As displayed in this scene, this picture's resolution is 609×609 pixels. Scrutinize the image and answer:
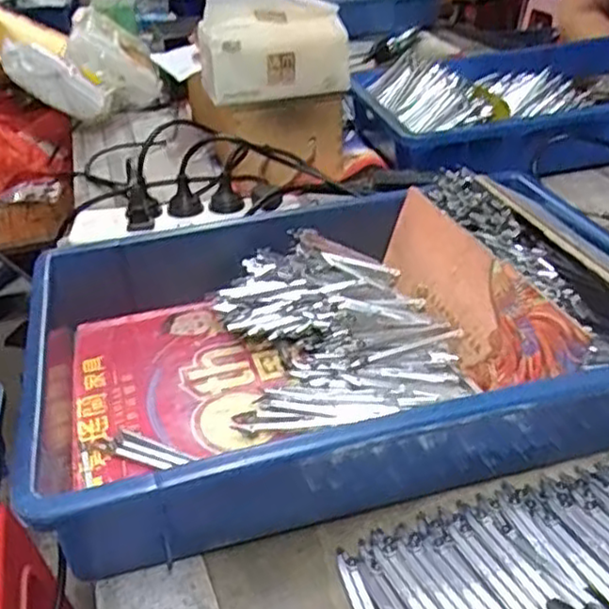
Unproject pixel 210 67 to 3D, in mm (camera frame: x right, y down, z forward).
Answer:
(-95, -240, 719)

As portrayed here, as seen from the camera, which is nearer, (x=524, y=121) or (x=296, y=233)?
(x=296, y=233)

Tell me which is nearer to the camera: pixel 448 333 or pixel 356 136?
pixel 448 333

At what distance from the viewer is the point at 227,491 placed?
0.369 meters

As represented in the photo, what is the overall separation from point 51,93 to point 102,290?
0.473 metres

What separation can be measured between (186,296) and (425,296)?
0.196 meters

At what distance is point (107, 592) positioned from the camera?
1.248 ft

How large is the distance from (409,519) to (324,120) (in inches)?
19.53

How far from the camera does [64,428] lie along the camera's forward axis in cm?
48.5

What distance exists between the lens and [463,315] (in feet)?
1.696

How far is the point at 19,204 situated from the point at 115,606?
77.9 centimetres

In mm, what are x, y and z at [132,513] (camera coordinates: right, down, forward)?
(-86, 104, 353)

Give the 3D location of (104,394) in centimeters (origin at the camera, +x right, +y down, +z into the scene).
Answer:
(-14.4, 6.5, 51.2)

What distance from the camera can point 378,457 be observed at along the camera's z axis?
430mm

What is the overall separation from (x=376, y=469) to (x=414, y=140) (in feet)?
1.322

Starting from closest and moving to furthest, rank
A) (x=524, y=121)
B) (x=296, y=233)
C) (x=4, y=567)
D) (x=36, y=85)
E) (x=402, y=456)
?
(x=402, y=456) → (x=296, y=233) → (x=4, y=567) → (x=524, y=121) → (x=36, y=85)

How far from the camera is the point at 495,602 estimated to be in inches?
13.45

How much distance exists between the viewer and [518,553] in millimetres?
371

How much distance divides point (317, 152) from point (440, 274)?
304 mm

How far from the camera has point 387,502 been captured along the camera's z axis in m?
0.431

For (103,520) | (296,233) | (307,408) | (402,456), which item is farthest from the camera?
(296,233)

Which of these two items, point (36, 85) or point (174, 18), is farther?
point (174, 18)

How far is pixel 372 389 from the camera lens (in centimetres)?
48.2
